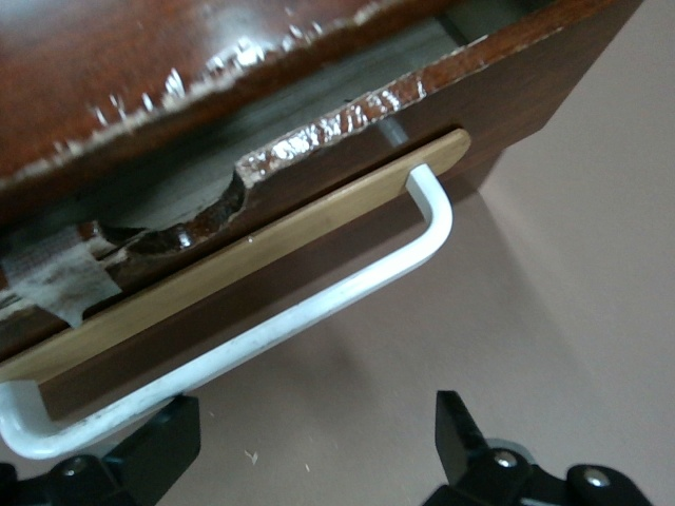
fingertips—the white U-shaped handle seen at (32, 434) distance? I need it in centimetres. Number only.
9.5

